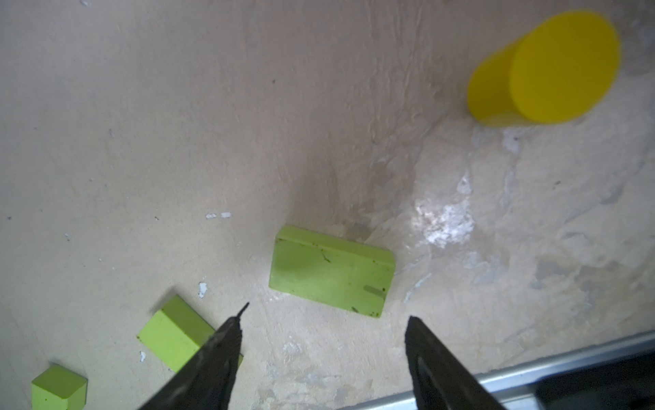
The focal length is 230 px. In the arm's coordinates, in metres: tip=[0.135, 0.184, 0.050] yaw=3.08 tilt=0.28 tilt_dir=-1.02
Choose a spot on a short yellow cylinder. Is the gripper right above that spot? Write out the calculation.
Short yellow cylinder: pixel (546, 71)
Going straight down, the gripper lands at: (328, 297)
Offset right in the picture ≈ 0.069 m
Offset up in the picture ≈ 0.090 m
Picture right, in the arm's axes = (cos(yaw), sin(yaw)) = (cos(3.08), sin(3.08)) = (-0.998, 0.062)
Picture up, in the arm's axes = (-sin(yaw), cos(yaw)) = (-0.062, -0.998)
Move = offset right · picture right + offset up · picture up = 0.069 · (-0.998, 0.062) + 0.090 · (-0.062, -0.998) = (-0.074, -0.086) m
New position = tip + move = (0.135, 0.184) + (-0.074, -0.086) = (0.061, 0.098) m
Distance to move = √((-0.074)² + (-0.086)²) = 0.113 m
Lined up (within 0.02 m)? 0.113 ≥ 0.02, so no
